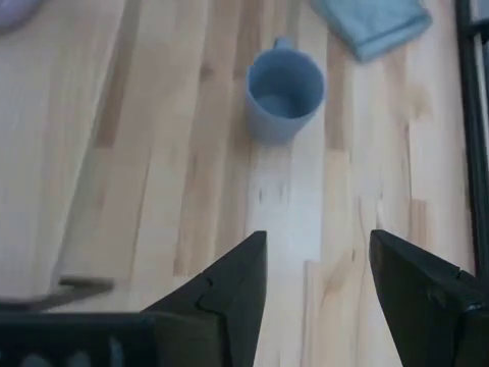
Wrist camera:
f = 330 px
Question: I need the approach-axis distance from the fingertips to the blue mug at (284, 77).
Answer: That'd be 32cm.

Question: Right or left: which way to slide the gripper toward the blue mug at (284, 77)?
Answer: Left, that's it.

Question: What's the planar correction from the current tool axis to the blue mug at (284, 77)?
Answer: Move 1cm to the left and 4cm up.

